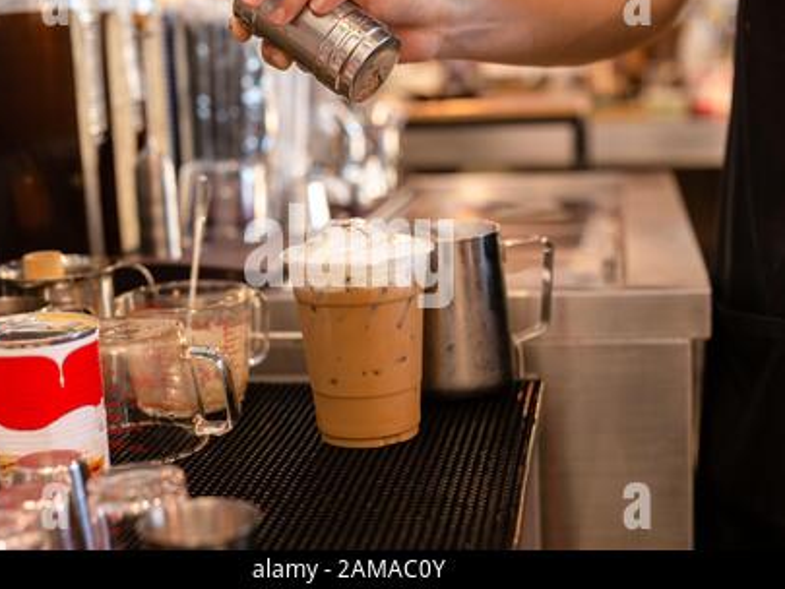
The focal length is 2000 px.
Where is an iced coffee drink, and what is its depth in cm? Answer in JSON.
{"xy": [361, 332], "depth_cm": 126.5}
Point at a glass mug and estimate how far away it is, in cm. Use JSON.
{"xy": [212, 324], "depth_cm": 136.0}
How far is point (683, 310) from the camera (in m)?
1.543
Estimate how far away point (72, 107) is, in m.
1.610
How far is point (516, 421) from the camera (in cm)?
133.8
